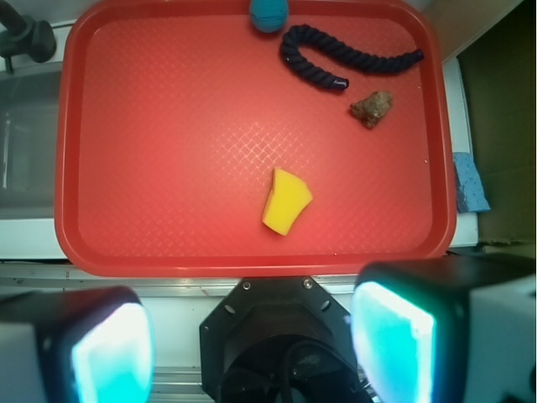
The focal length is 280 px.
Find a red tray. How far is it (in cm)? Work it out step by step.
Position in the image: (442, 168)
Edges: (58, 138), (449, 138)
Span in the image = 449 - 58 = 391 px
Physical span ≈ 41.4 cm
Distance from the camera = focal length * physical span / span in the image = 280 * 41.4 / 391 = 29.6 cm
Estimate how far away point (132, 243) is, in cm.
28.6
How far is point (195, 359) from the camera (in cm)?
28.5
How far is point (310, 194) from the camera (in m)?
0.264
